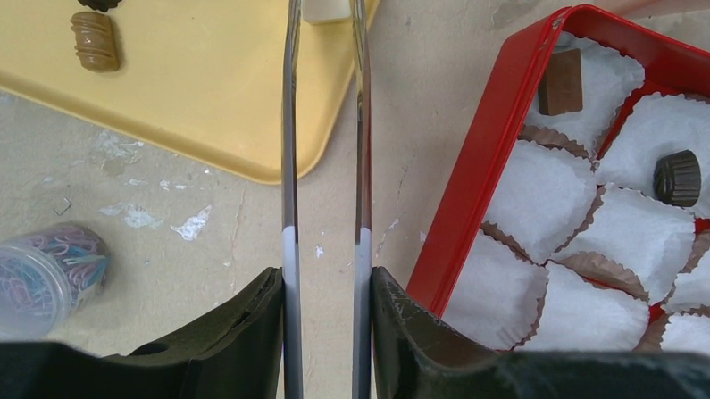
### If you're looking at the tan chocolate at [91, 23] in the image and want to look at the dark brown chocolate at [559, 90] next, which way do you shift your gaze, left or right?
Right.

### If this photo were turned upside down, which would then appear lower in it: the dark brown chocolate at [559, 90] or the tan chocolate at [91, 23]?
The tan chocolate.

### If the wrist rolled 180 degrees so the camera is upside down, would the dark brown chocolate at [559, 90] show up to the left or right of the tan chocolate at [91, 23]?
Left.

### If the photo is cropped starting at the upper edge, would the tan chocolate at [91, 23] be removed before the dark brown chocolate at [559, 90]?
Yes.

### Is the pixel column number of the red box at [683, 69] lower than that of the image's centre column?
No.

